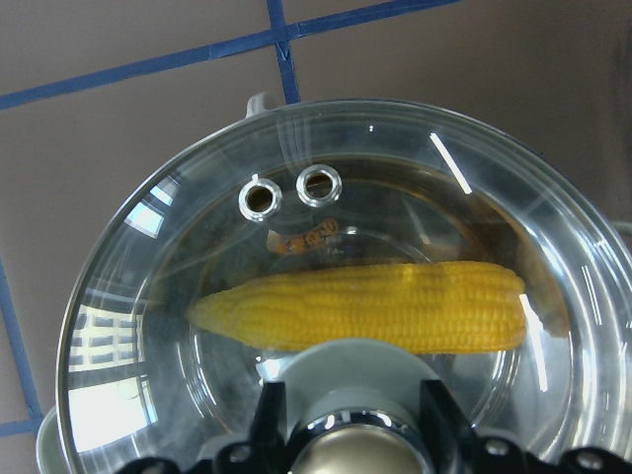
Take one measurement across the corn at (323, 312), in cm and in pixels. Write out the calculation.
Actual span ≈ 17.1 cm
Opposite edges: (189, 318), (521, 305)
Span in the image = √((521 - 189)² + (318 - 305)²) = 332 px
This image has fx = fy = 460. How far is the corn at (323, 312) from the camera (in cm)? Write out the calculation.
Depth = focal length · actual span / span in the image = 460 · 17.1 / 332 = 23.7 cm
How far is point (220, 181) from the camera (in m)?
0.20
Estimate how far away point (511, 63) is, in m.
0.30
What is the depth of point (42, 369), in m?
0.34
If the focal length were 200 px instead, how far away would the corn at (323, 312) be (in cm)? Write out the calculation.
Depth = focal length · actual span / span in the image = 200 · 17.1 / 332 = 10.3 cm
